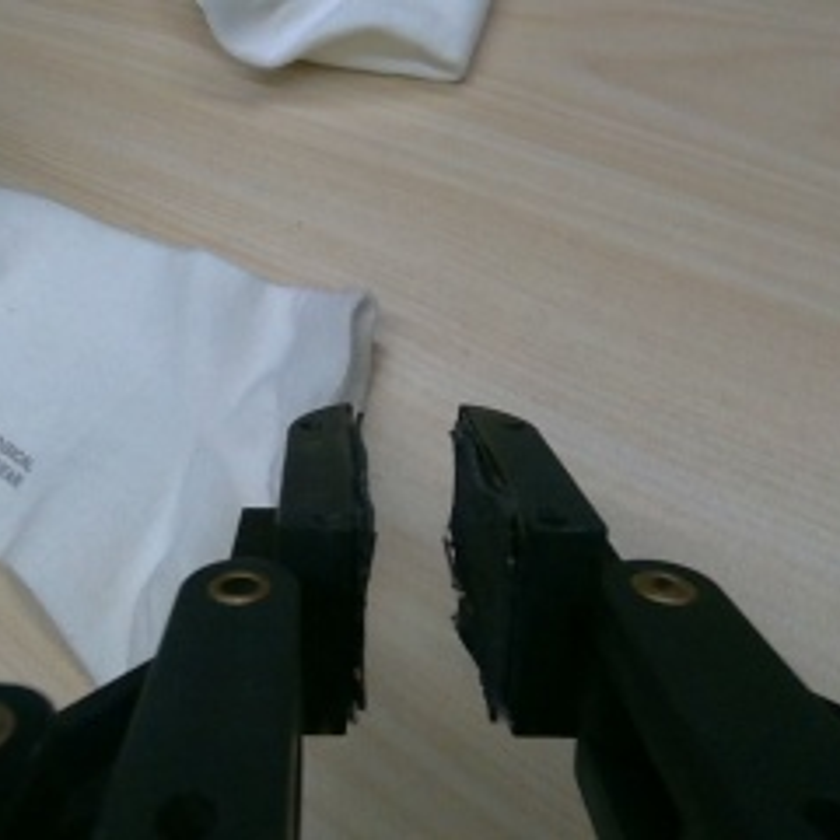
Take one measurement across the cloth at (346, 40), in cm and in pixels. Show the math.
True size ≈ 6.8 cm
Endpoints: (218, 40), (477, 40)
Size in the image = 477 − 218 = 259 px
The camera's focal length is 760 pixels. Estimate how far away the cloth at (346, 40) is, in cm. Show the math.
Distance = focal length × true size / size in the image = 760 × 6.8 / 259 = 20.0 cm
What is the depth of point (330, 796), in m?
0.12
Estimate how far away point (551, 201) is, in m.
0.18
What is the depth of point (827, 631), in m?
0.13
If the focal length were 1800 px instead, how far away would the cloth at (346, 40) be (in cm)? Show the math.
Distance = focal length × true size / size in the image = 1800 × 6.8 / 259 = 47.3 cm
